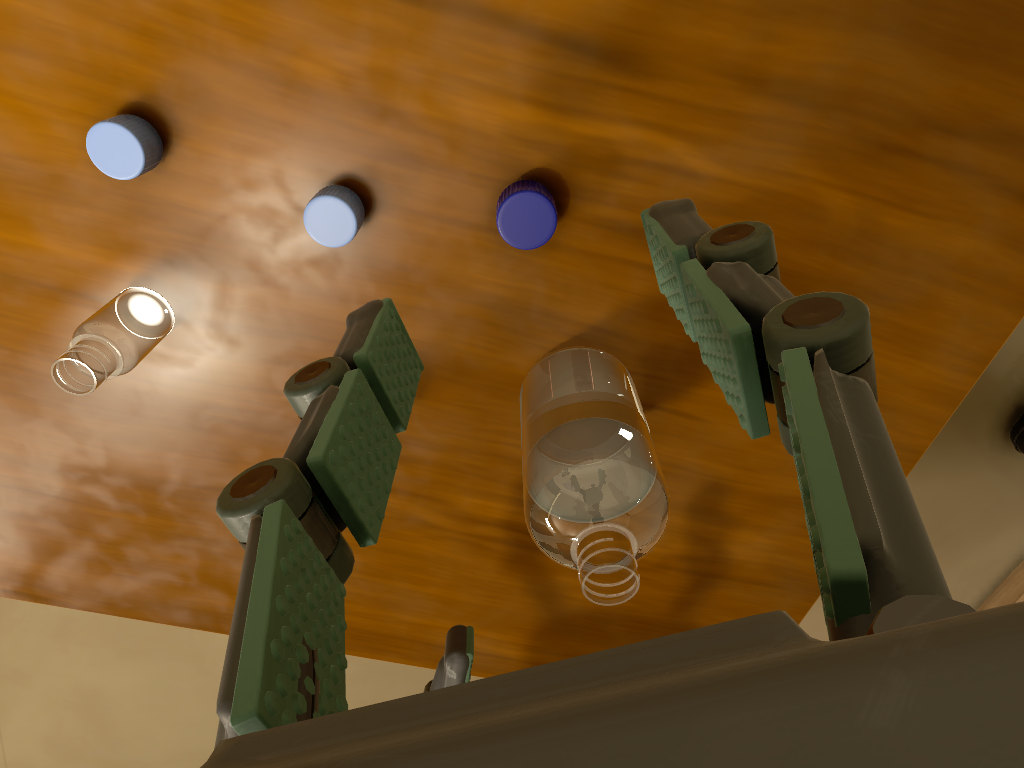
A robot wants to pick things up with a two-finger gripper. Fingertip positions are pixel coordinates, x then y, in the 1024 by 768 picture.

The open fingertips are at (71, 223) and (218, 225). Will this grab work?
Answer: No

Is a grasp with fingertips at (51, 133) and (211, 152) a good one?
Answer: Yes

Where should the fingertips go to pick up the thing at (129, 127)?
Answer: [[98, 90], [163, 194]]

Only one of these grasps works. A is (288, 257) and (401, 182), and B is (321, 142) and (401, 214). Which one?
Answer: A

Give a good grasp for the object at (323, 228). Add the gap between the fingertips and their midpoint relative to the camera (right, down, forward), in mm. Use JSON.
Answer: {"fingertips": [[294, 180], [377, 244]], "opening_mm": 46, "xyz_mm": [-81, -79, 308]}

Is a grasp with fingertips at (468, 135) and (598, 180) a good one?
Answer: No

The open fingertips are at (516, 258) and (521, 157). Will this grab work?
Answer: Yes

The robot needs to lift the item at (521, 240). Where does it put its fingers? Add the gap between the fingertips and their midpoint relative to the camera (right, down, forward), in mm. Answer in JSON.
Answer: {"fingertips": [[472, 216], [578, 204]], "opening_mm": 49, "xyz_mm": [6, -80, 308]}

